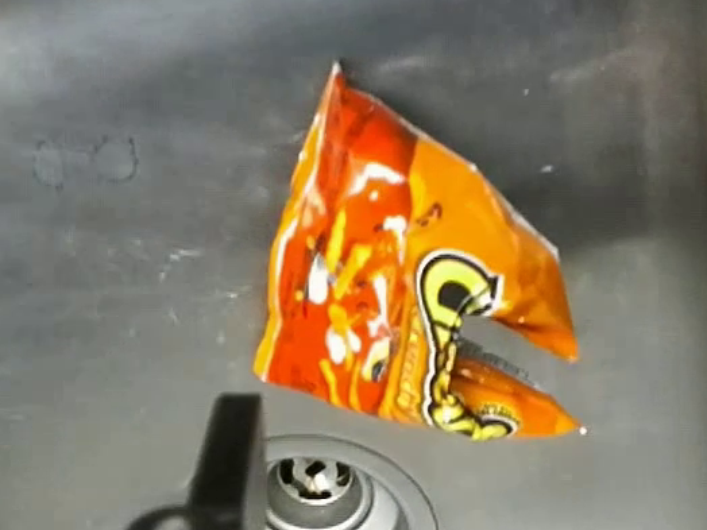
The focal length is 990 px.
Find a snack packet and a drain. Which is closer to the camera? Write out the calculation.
Snack packet: pixel (409, 254), depth: about 28.8 cm
Drain: pixel (350, 510), depth: about 45.5 cm
Compare the depths: 28.8 < 45.5
Closer: snack packet
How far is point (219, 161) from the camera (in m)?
0.340
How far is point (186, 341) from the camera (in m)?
0.378
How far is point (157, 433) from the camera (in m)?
0.400
